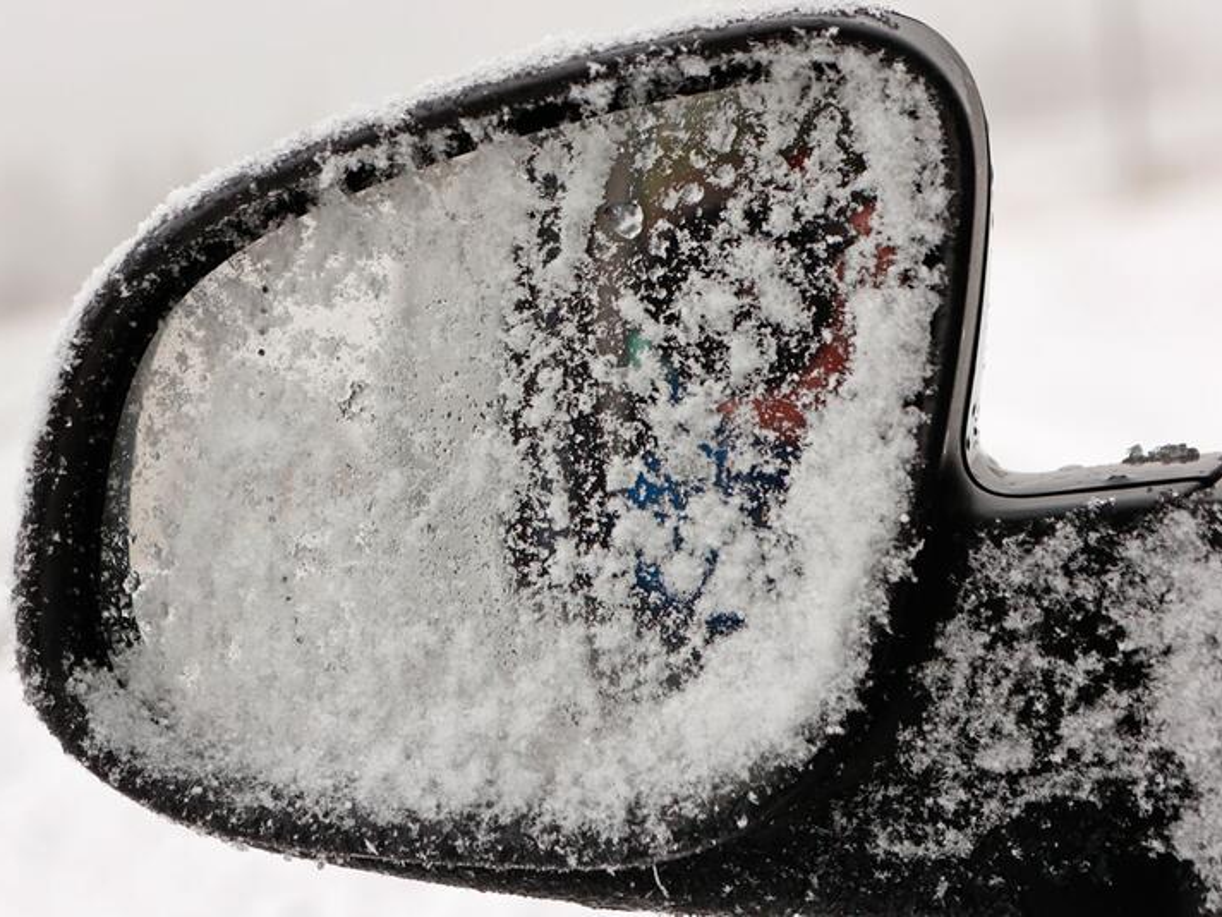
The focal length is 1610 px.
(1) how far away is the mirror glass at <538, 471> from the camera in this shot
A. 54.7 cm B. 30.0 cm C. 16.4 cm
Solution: B. 30.0 cm
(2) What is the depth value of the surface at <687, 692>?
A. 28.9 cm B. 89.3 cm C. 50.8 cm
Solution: A. 28.9 cm
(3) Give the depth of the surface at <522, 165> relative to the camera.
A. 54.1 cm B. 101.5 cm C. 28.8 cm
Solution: C. 28.8 cm
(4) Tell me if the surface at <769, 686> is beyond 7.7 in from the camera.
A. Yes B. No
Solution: A. Yes
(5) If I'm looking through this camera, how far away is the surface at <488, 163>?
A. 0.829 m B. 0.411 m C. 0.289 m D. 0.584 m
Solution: C. 0.289 m
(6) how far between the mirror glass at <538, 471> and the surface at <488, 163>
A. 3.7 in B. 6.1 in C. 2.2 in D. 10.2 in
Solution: C. 2.2 in
